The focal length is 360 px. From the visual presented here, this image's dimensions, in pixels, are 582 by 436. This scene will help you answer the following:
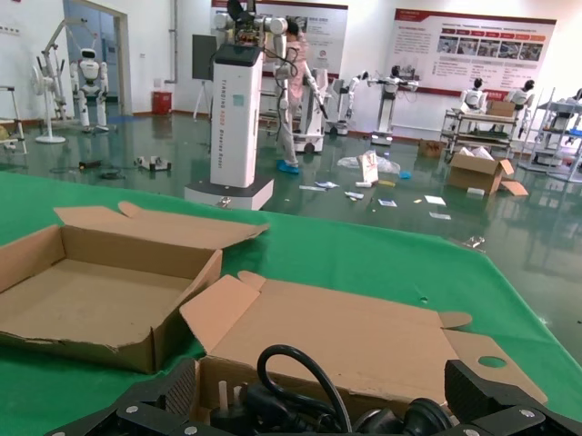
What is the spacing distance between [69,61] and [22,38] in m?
0.692

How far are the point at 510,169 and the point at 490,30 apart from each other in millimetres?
2895

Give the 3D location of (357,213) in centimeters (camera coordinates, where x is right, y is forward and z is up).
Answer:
(60.4, 332.9, 6.7)

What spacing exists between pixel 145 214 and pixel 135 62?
7020mm

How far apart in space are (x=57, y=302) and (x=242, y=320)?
0.236 meters

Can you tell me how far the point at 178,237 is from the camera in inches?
21.82

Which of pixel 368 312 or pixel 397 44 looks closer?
pixel 368 312

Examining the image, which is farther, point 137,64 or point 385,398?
point 137,64

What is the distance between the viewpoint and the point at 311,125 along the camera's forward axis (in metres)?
5.496

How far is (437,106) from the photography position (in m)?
6.300

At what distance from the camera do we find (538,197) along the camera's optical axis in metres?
4.469

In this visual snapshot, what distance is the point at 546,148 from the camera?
5471mm

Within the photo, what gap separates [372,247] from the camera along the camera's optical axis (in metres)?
0.659

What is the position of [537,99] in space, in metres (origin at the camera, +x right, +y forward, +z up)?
(4.100, 5.897, 2.024)

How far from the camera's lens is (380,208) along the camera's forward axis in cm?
352.3

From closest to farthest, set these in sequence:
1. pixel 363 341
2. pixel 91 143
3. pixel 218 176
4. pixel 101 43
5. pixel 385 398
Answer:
1. pixel 385 398
2. pixel 363 341
3. pixel 218 176
4. pixel 91 143
5. pixel 101 43

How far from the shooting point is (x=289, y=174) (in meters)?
4.345

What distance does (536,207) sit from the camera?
13.382 ft

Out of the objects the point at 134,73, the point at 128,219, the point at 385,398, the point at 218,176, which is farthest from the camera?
the point at 134,73

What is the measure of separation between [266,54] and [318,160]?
2.637m

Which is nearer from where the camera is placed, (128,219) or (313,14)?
(128,219)

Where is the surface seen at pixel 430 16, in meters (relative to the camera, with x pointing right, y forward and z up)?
(2.319, 5.945, 3.434)

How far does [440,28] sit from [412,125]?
1.636 m
